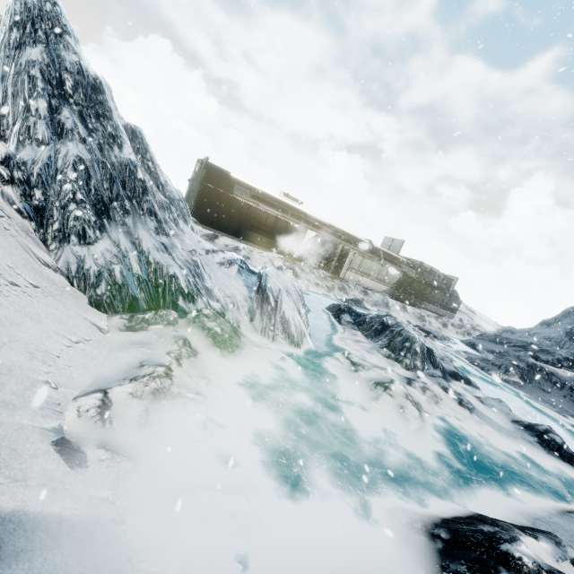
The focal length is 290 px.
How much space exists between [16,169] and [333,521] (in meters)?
7.12

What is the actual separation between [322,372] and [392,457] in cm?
234

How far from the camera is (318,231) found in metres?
24.9

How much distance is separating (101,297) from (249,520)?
3916mm

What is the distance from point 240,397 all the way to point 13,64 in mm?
7846

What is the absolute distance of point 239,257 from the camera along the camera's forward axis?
9.43 metres

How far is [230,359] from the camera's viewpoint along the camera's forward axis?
5133 millimetres

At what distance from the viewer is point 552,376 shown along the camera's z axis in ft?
48.8

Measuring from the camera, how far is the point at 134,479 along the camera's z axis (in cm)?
251

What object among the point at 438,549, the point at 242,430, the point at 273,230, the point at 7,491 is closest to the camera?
the point at 7,491

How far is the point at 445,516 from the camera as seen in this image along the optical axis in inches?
137

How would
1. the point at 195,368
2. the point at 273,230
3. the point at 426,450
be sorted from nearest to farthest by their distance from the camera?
1. the point at 195,368
2. the point at 426,450
3. the point at 273,230

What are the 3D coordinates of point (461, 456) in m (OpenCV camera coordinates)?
(3.41, 3.32, 5.61)

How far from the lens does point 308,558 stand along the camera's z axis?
2.50 metres

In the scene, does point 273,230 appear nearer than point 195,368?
No

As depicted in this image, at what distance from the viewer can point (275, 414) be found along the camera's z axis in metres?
4.38

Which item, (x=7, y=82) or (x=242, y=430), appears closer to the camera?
(x=242, y=430)

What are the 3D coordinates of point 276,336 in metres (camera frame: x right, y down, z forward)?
(-0.24, 1.17, 6.77)

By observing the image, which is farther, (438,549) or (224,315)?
(224,315)

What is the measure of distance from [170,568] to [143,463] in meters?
0.88

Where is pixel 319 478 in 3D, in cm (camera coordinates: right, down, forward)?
(41, 239, 359)

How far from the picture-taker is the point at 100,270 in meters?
4.79

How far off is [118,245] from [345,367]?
18.4ft
